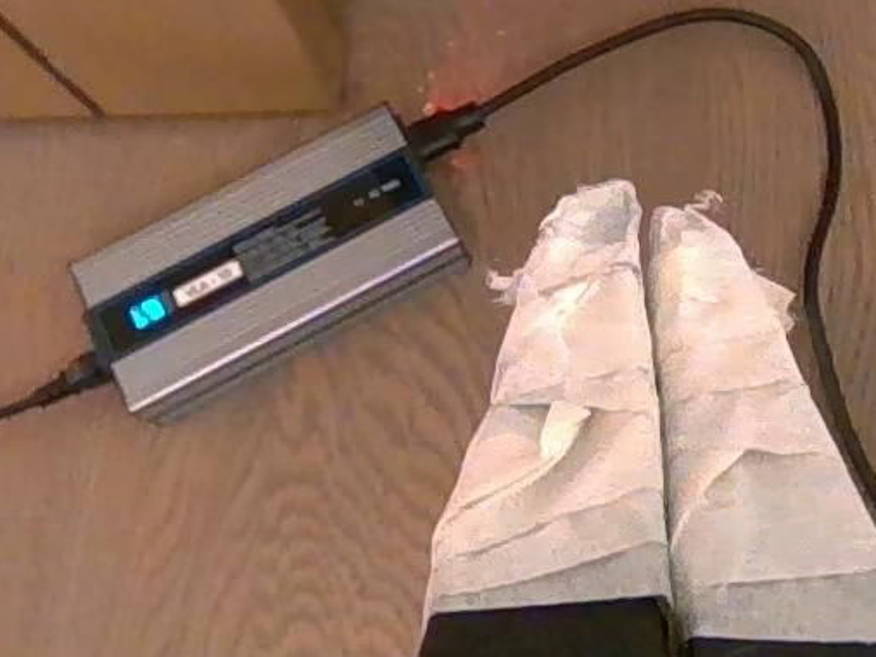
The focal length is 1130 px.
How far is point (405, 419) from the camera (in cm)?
70.8
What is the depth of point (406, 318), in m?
0.726
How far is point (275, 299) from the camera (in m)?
0.681
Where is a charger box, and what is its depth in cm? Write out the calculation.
Location: (272, 263)
Edge pixels: (97, 354), (430, 181)
Span in pixels = √((430 − 97)² + (354 − 181)²) = 375 px
Real span ≈ 22.6 cm
Depth = focal length × real span ÷ span in pixels = 1130 × 22.6 ÷ 375 = 68.1 cm
